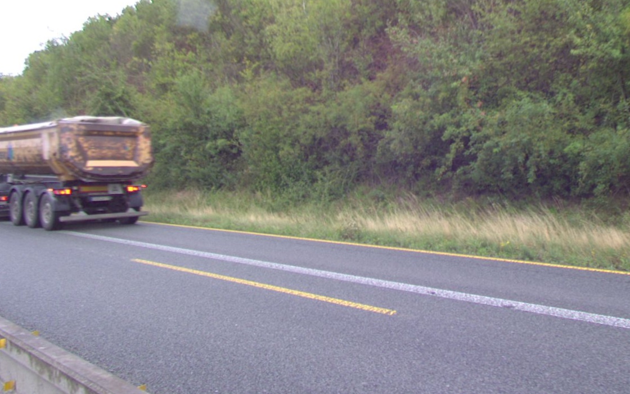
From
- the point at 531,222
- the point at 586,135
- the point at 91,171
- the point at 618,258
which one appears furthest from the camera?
the point at 91,171

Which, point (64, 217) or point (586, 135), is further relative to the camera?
point (64, 217)

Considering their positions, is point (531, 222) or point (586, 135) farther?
point (586, 135)

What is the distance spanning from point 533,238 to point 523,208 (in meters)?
3.42

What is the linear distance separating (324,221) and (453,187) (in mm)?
3504

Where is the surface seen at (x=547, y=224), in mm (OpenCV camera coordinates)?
(4559, 542, 10608)

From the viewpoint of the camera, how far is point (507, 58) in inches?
529

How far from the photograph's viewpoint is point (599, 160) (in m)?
10.9

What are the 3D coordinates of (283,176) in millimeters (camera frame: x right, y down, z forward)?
(-1019, -674, 18858)

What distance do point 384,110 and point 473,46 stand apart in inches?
170

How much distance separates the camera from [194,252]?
36.5 ft

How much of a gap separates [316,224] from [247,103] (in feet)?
29.6

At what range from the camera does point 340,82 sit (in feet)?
68.9

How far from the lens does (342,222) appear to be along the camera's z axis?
13.7m

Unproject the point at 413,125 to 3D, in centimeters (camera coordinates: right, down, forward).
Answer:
(272, -190, 1520)

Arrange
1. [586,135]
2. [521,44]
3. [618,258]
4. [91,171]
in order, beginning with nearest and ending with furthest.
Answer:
[618,258]
[586,135]
[521,44]
[91,171]

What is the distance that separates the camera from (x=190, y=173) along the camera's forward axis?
23613 millimetres

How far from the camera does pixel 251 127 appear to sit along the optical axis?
23.1m

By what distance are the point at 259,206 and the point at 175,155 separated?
415cm

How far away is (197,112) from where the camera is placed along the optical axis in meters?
23.7

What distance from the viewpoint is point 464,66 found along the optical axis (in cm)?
1475

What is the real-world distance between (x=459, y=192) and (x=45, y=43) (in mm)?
41067

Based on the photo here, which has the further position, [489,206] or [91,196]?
[91,196]
